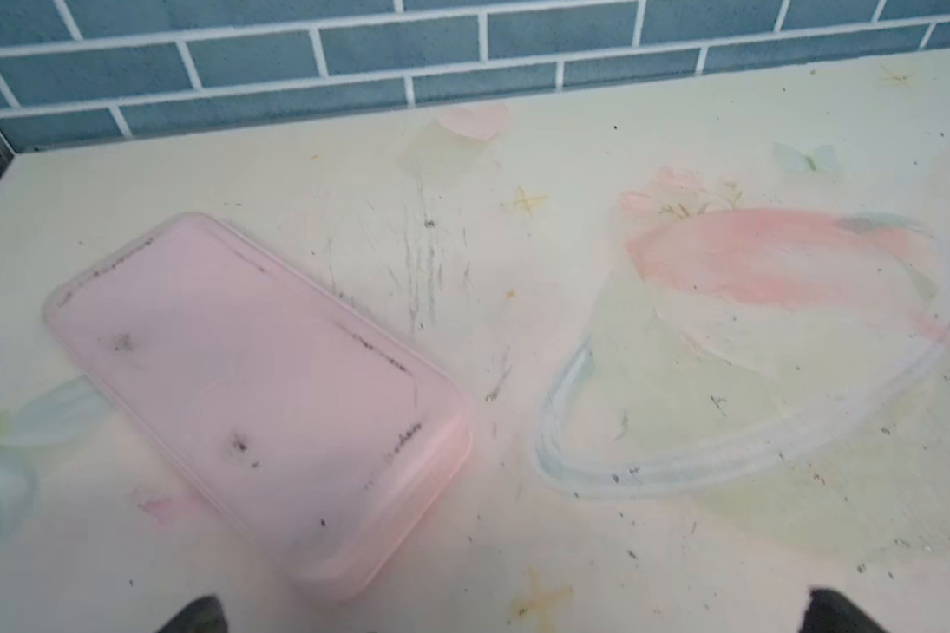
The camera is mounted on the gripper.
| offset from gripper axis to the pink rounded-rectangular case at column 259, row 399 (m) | 0.100 to the left and 0.061 down |
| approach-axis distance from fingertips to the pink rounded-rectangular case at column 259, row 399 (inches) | 5.3 |
